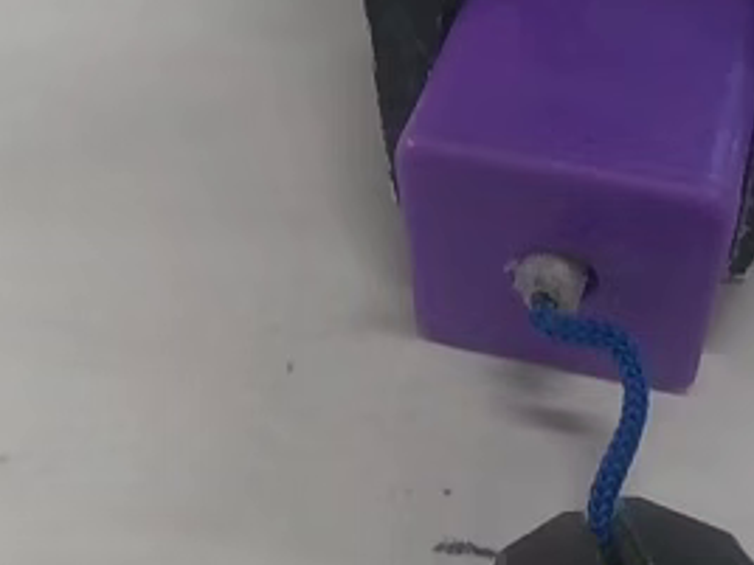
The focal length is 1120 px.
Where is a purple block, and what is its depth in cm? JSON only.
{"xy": [583, 119], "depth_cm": 9.1}
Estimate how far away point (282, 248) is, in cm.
11.8
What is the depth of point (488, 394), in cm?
10.9
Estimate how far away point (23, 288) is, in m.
0.116
